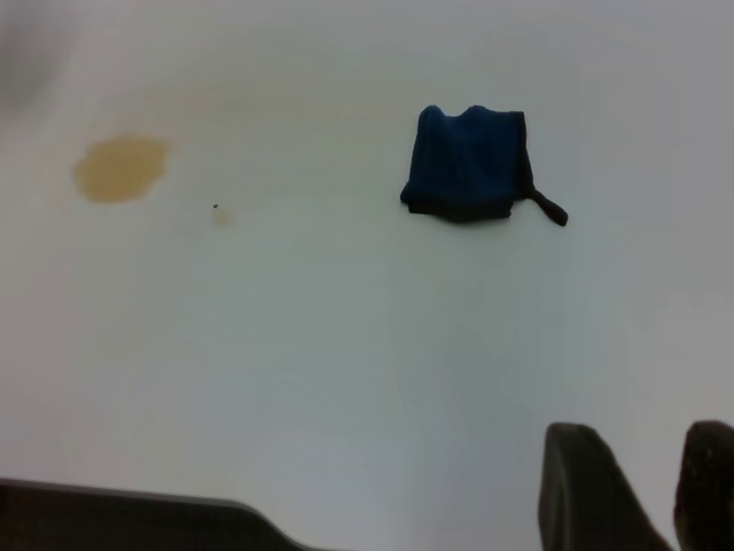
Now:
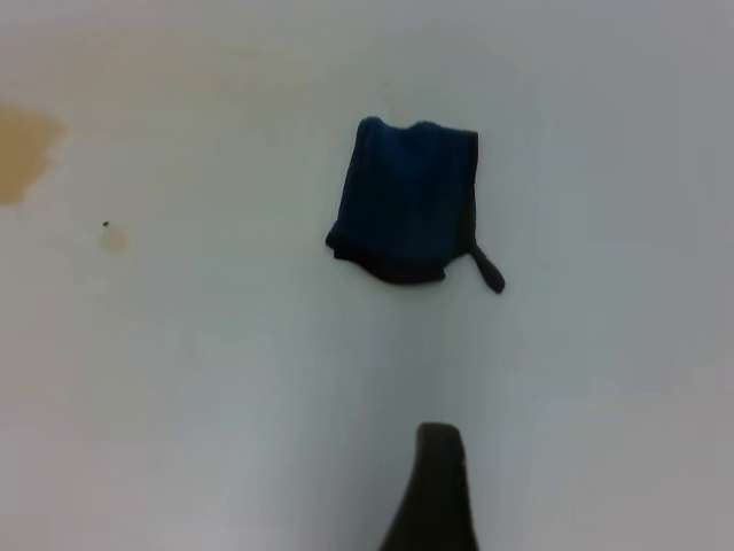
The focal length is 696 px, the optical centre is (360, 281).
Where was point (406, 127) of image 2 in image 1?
[459, 115]
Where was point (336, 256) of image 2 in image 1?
[411, 211]
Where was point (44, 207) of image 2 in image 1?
[163, 198]
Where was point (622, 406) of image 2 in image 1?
[704, 305]
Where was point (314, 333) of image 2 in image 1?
[398, 269]
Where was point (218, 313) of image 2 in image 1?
[311, 261]
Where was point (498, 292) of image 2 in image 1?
[561, 224]
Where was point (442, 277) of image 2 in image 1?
[508, 215]
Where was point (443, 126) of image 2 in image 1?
[491, 110]
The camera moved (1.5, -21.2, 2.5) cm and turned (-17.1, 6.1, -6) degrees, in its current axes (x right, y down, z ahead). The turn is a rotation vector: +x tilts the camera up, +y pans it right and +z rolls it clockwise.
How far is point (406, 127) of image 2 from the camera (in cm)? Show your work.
Same point in image 1: (459, 115)
Lens distortion: small
Without the rotation = (459, 115) rotated by (17.1, -6.1, 6) degrees = (422, -116)
Shift in y = -116 - 127 = -243 px
Pixels from centre = -116 - 281 = -397 px
Depth = (focal length × move down - pixels from centre × move ahead) / shift = (696 × (-21.2) - (-397) × 2.5) / (-243) = (-14755.2 - (-992.5)) / (-243) = -13762.7 / (-243) = 56.6 cm
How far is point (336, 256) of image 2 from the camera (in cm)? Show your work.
Same point in image 1: (411, 211)
Lens distortion: small
Without the rotation = (411, 211) rotated by (17.1, -6.1, 6) degrees = (357, -9)
Shift in y = -9 - 256 = -265 px
Pixels from centre = -9 - 281 = -290 px
Depth = (focal length × move down - pixels from centre × move ahead) / shift = (696 × (-21.2) - (-290) × 2.5) / (-265) = (-14755.2 - (-725)) / (-265) = -14030.2 / (-265) = 52.9 cm
